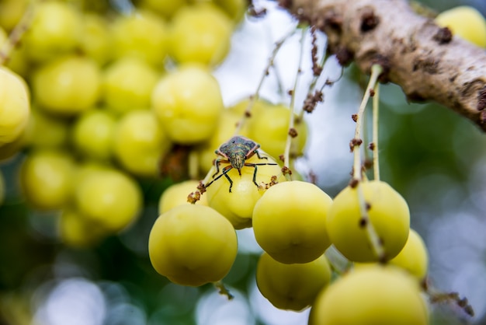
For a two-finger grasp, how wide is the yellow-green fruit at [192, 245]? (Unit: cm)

around 1.9 cm

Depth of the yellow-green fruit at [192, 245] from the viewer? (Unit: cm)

around 17.3 cm

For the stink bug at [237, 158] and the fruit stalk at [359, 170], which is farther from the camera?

the stink bug

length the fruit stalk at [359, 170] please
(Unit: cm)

around 3.7 cm

